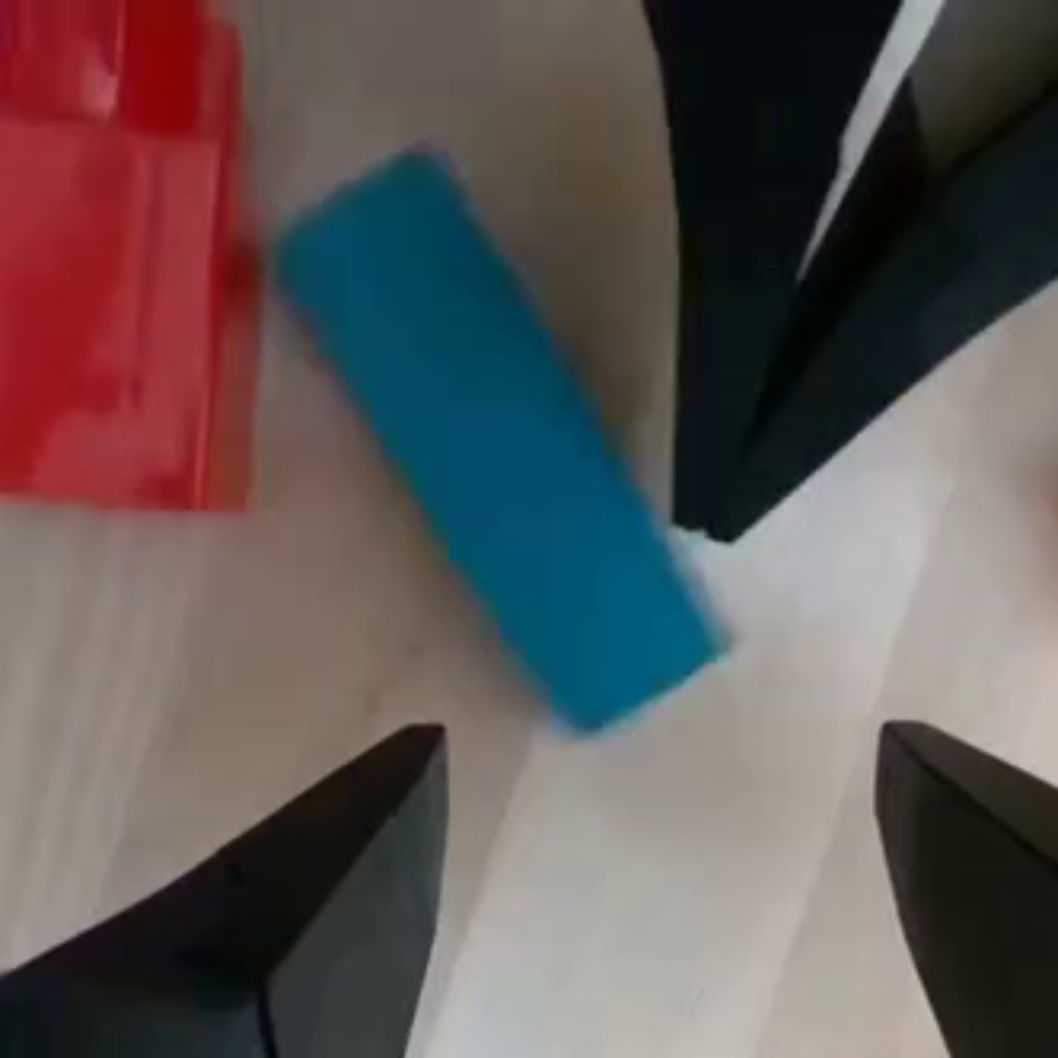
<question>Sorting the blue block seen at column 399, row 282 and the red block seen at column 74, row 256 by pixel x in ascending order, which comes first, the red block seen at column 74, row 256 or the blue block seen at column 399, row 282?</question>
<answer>The red block.</answer>
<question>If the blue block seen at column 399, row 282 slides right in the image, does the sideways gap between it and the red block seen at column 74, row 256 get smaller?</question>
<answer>No.</answer>
